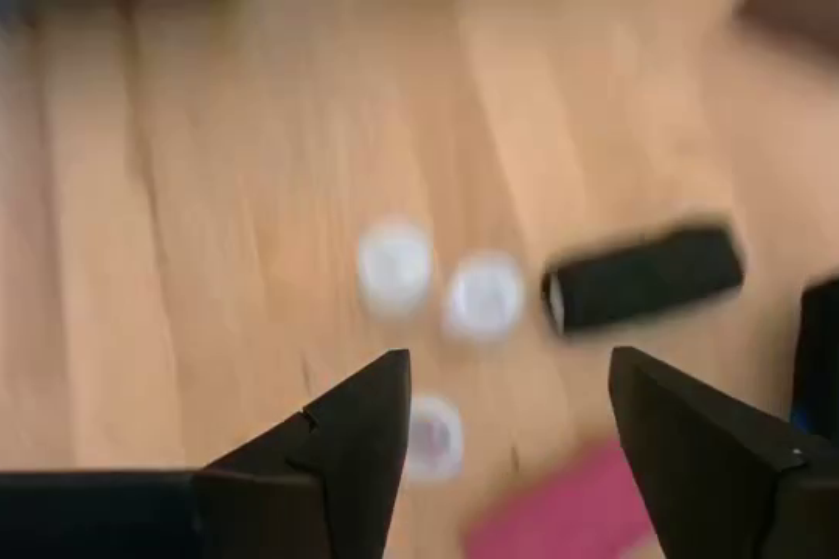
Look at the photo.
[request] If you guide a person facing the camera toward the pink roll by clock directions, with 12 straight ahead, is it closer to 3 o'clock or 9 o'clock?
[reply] 9 o'clock
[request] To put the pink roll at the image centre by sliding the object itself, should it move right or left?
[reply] left
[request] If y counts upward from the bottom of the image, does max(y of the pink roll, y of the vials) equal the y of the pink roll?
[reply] no
